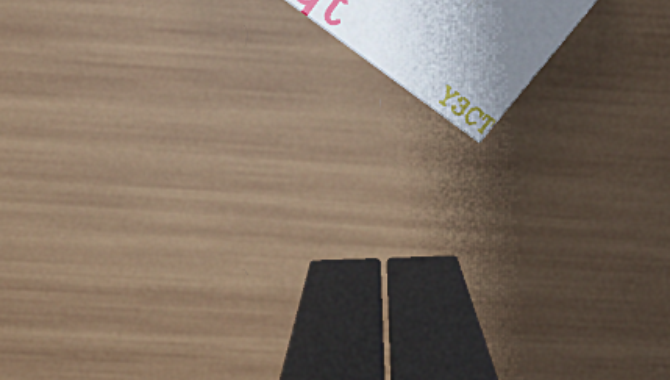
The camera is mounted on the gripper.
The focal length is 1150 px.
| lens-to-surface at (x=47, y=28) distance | 14.7 in |
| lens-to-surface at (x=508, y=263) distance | 16.0 in |
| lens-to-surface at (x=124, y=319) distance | 16.2 in |
